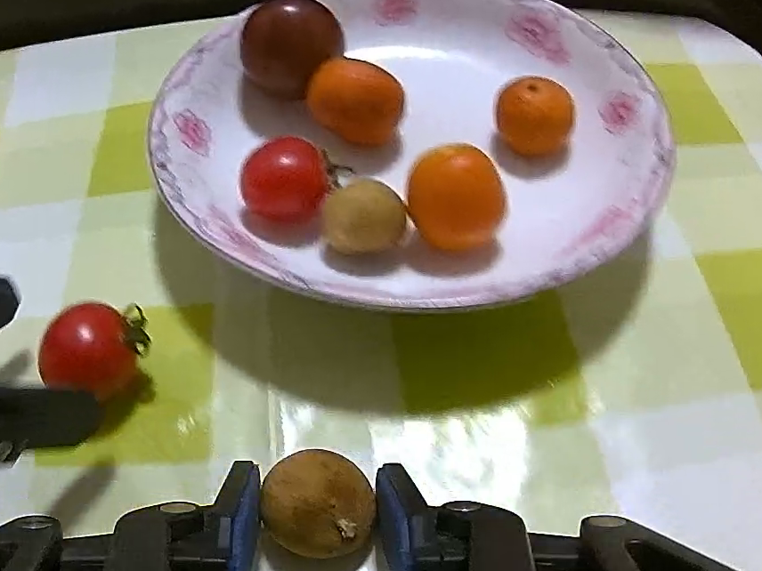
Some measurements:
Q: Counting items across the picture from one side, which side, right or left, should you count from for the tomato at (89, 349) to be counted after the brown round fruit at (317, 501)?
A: Right
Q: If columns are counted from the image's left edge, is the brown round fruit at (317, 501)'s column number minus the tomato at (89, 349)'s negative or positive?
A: Positive
